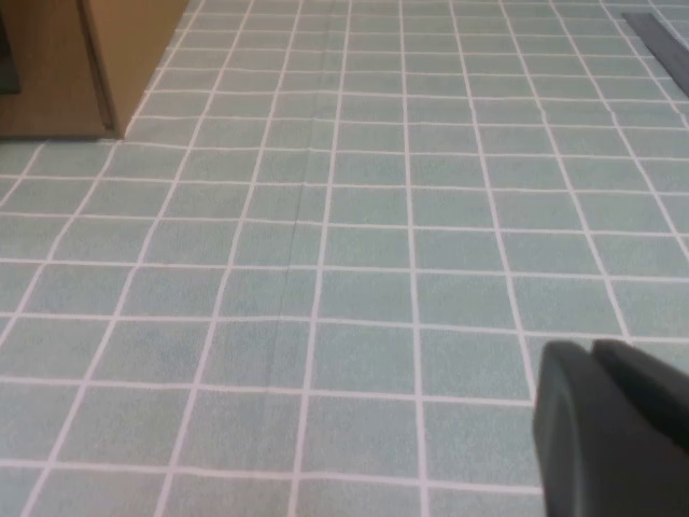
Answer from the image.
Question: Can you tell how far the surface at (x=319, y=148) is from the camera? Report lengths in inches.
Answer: The surface at (x=319, y=148) sits about 17.3 in away.

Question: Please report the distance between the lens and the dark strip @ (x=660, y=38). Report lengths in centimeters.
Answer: 57.6 cm or so.

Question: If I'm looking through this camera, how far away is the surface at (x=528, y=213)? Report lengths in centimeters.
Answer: The surface at (x=528, y=213) sits about 38.3 cm away.

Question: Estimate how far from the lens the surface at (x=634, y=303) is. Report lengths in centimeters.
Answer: 32.6 cm or so.

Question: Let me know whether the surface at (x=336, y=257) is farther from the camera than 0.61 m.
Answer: Nope

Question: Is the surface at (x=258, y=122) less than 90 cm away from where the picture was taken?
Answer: Yep

